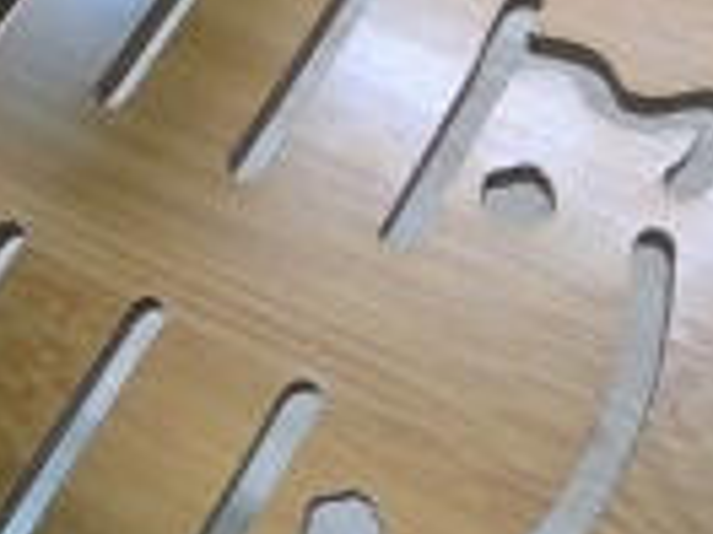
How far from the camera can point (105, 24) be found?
0.100m

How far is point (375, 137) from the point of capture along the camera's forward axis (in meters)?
0.094

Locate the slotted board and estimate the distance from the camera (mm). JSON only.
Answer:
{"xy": [575, 62], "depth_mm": 95}

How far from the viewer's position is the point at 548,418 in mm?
86

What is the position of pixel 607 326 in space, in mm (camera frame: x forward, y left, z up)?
(88, -18, -4)

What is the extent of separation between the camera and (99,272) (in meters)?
0.093

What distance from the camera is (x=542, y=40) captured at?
0.312 feet

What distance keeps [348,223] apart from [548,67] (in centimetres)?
2.1

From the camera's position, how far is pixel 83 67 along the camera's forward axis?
0.324 ft

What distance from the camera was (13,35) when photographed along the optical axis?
100 mm

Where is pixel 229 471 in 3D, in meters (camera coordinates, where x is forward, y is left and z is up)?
(0.087, 0.009, -0.015)

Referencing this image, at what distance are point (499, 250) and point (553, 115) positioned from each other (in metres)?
0.012

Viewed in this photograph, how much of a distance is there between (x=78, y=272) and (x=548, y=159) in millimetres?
38

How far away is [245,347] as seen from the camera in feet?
0.295

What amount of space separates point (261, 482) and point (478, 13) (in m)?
0.041
